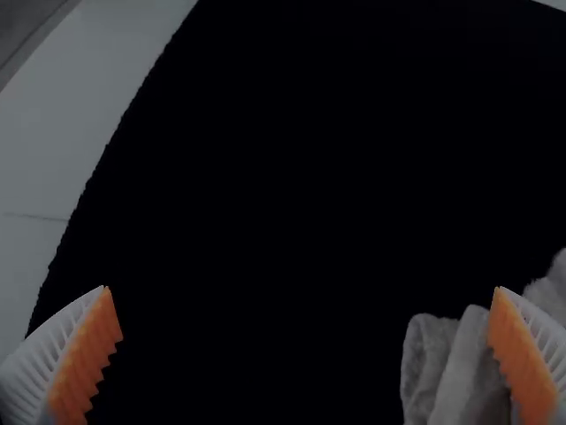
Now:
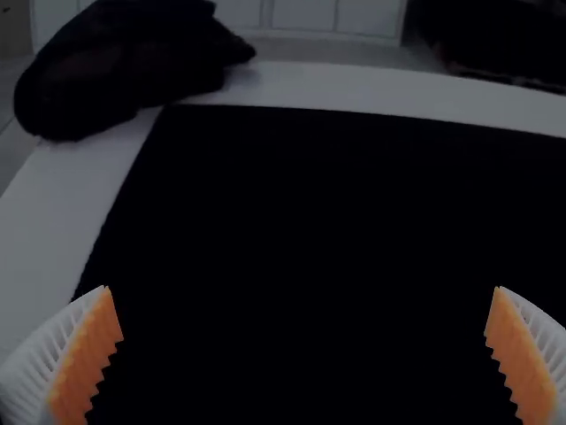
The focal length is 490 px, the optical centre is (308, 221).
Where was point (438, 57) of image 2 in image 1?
out of view
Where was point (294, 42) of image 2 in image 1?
out of view
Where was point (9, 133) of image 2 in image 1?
[55, 21]
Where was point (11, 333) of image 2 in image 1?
[41, 161]
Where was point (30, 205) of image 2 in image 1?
[81, 40]
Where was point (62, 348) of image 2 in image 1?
on the gripper
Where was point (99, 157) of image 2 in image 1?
out of view
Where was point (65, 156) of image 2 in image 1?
out of view
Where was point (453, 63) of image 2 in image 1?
out of view
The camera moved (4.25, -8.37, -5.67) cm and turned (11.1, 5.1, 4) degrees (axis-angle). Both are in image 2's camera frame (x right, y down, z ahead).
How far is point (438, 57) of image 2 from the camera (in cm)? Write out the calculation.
Same point in image 1: out of view, so can't triangulate
Estimated depth ≈ 326.7 cm
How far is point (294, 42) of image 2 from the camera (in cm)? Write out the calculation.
Same point in image 1: out of view, so can't triangulate
Estimated depth ≈ 322.9 cm
